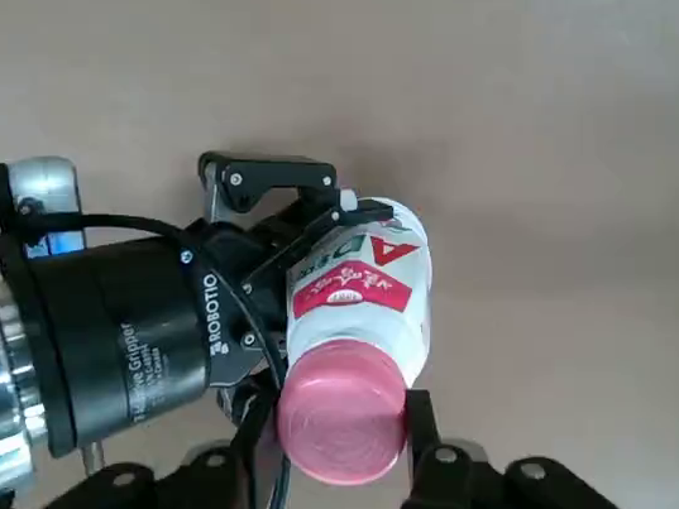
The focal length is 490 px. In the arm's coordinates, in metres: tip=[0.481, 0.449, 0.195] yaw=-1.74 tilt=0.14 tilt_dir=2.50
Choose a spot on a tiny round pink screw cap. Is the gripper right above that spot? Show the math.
Tiny round pink screw cap: at (339, 409)
Going straight down, the gripper lands at: (346, 409)
Gap right in the picture: about -0.001 m
Gap up in the picture: about 0.007 m
Picture right, in the arm's axes = (cos(yaw), sin(yaw)) = (cos(-1.74), sin(-1.74)) = (-0.168, -0.986)
Picture up, in the arm's axes = (-sin(yaw), cos(yaw)) = (0.986, -0.168)
Move = gap right * picture right + gap up * picture up = -0.001 * (-0.168, -0.986) + 0.007 * (0.986, -0.168) = (0.007, 0.000) m
New position = tip + move = (0.481, 0.449) + (0.007, 0.000) = (0.488, 0.449) m
Length of the move = sqrt(0.007^2 + 0.000^2) = 0.007 m
Lined up (within 0.02 m)? 0.007 < 0.02, so yes
